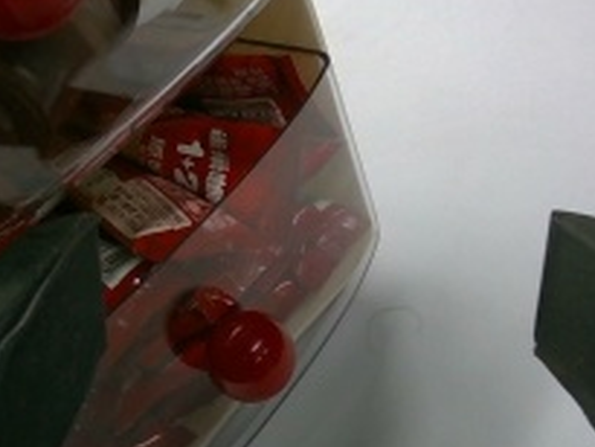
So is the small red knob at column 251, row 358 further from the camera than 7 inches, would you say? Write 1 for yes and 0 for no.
0
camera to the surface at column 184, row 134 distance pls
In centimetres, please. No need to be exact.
~15 centimetres.
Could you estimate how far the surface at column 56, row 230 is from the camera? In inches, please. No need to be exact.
~3 inches.
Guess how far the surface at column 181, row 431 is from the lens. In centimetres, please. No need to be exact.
~14 centimetres.
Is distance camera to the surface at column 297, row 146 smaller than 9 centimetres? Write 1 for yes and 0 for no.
0
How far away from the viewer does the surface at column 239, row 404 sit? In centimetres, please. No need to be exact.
~15 centimetres.
